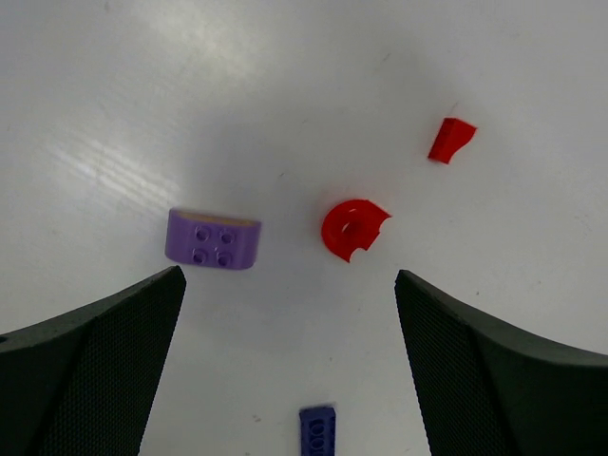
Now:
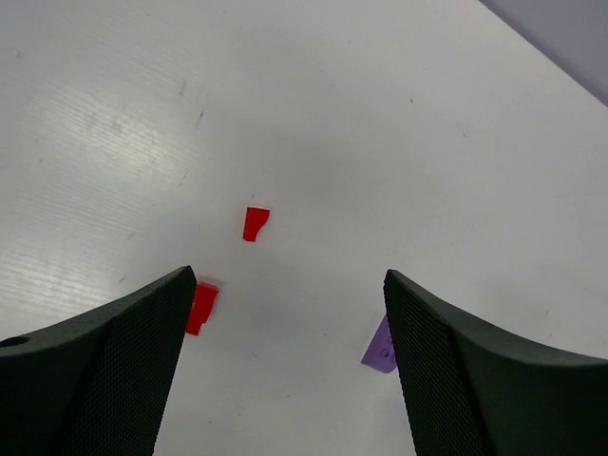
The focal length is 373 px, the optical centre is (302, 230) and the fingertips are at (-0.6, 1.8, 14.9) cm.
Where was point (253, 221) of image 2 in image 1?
[451, 139]
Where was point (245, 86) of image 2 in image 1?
out of view
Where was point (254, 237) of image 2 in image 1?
[446, 161]
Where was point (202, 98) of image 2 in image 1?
out of view
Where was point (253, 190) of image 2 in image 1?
[457, 97]
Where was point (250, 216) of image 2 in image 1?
[448, 130]
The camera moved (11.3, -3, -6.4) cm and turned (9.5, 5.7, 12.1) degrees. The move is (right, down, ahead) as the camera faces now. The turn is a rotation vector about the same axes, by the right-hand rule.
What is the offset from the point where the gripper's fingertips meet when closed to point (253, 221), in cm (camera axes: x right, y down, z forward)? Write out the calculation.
Same point in image 1: (451, 139)
Lens distortion: small
With the camera's turn undone = (451, 139) rotated by (-9.5, -5.7, -12.1) degrees = (391, 181)
Disparity in x = 391 − 253 = 138 px
Pixels from centre = 391 − 302 = 89 px
Depth = (focal length × move right − pixels from centre × move ahead) ÷ disparity = (373 × 11.3 − 89 × (-6.4)) ÷ 138 = (4214.9 − (-569.6)) ÷ 138 = 4784.5 ÷ 138 = 34.7 cm
Right of the camera = (x − centre x) × depth ÷ focal length = (253 − 302) × 34.7 ÷ 373 = -4.6 cm
Down from the camera = (y − centre y) × depth ÷ focal length = (221 − 230) × 34.7 ÷ 373 = -0.8 cm
From the fingertips = (right, down, depth) − fingertips = (-4.6, -0.8, 34.7) − (-0.6, 1.8, 14.9) = (-4.0, -2.6, 19.8) cm
Would closing now pinch that exact spot? no
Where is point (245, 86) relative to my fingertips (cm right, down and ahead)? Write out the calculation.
Same point in image 1: out of view, so can't triangulate
Depth ≈ 34.2 cm
Right of the camera = (x − centre x) × depth ÷ focal length = (245 − 302) × 34.2 ÷ 373 = -5.2 cm
Down from the camera = (y − centre y) × depth ÷ focal length = (86 − 230) × 34.2 ÷ 373 = -13.2 cm
From the fingertips = (right, down, depth) − fingertips = (-5.2, -13.2, 34.2) − (-0.6, 1.8, 14.9) = (-4.6, -15.0, 19.3) cm
Would closing now pinch that exact spot? no
